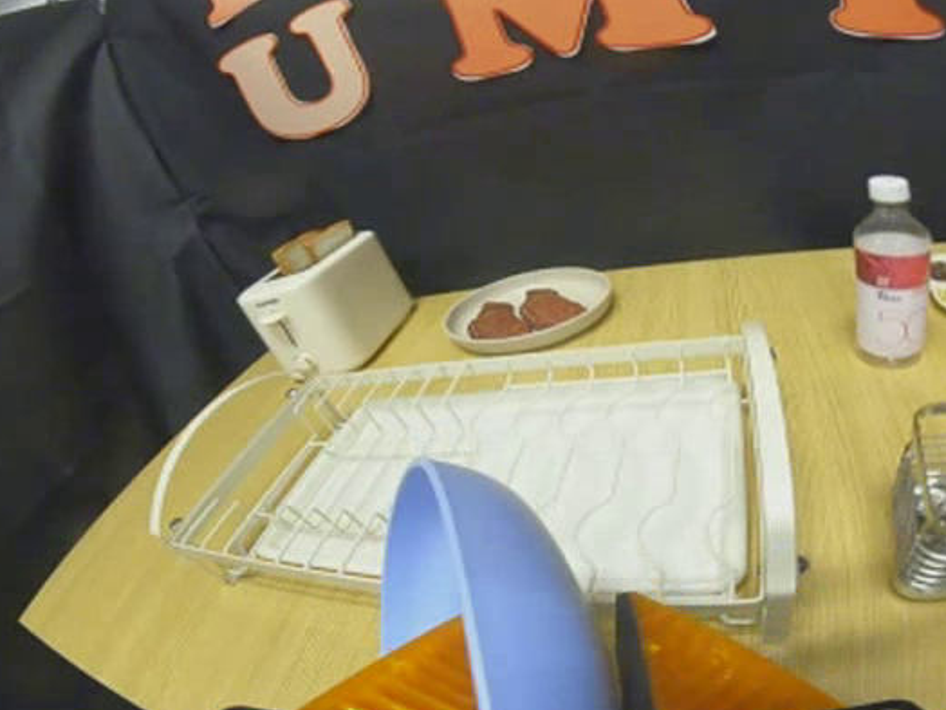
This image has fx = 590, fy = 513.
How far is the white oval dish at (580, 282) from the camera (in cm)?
68.3
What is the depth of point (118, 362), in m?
0.858
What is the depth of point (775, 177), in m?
0.630
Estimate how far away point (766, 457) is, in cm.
23.9
